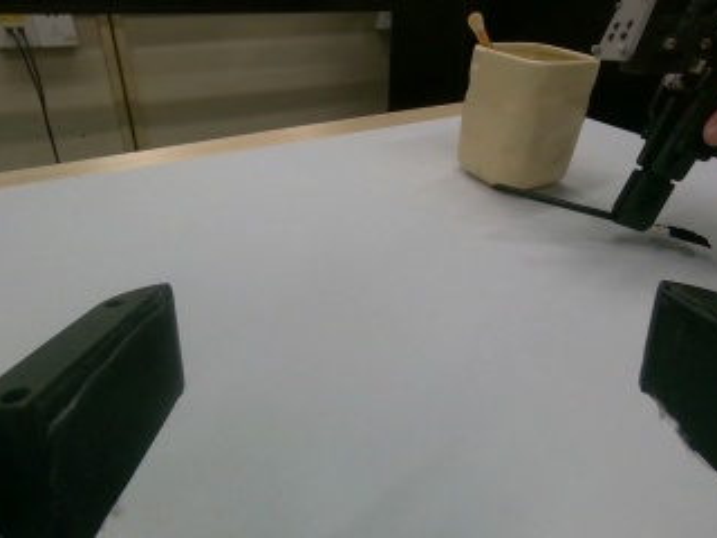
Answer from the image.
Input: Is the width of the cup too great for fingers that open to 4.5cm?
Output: Yes.
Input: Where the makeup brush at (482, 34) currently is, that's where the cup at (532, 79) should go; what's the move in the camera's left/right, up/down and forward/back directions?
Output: 2.9cm left, 5.0cm up, 3.3cm forward.
